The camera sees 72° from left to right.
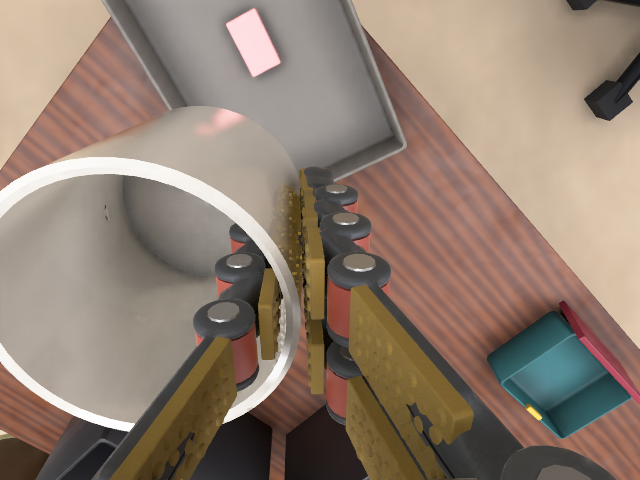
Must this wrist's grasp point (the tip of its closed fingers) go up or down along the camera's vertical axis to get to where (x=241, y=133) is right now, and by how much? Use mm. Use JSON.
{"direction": "up", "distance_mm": 37}

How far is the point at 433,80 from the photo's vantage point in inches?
45.45

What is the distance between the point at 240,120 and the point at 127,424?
0.116m

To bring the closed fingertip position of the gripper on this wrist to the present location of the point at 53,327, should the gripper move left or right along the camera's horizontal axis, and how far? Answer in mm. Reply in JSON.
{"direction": "left", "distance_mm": 78}

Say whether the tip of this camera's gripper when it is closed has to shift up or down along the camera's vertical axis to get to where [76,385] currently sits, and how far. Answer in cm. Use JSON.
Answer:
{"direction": "down", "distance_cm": 4.8}

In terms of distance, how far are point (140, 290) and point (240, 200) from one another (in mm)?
102

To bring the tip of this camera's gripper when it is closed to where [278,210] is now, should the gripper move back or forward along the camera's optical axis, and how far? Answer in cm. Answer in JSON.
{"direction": "back", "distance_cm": 3.9}

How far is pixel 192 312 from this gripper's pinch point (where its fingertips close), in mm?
60

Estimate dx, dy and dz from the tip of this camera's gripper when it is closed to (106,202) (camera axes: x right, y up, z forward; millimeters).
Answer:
(-80, 14, 15)

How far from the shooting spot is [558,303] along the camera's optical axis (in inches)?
21.73

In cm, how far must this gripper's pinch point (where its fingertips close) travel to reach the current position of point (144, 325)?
7.0

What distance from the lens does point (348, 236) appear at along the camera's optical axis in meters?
0.119

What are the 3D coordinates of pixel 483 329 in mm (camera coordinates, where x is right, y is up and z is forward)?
(211, -116, 565)

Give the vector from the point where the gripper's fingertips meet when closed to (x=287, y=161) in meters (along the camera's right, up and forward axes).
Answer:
(-0.004, 0.031, 0.014)

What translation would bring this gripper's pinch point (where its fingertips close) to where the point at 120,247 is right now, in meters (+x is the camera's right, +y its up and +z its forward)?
(-0.077, -0.005, 0.023)

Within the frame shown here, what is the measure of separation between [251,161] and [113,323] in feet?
0.276

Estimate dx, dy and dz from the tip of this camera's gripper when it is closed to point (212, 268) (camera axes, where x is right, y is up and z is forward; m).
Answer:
(-0.043, -0.015, 0.047)

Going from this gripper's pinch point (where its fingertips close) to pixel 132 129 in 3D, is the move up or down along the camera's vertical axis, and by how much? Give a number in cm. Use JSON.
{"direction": "up", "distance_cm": 3.3}

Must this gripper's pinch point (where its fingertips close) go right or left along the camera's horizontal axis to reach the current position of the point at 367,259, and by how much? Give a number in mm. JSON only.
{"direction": "right", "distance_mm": 21}

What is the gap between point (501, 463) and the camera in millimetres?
61
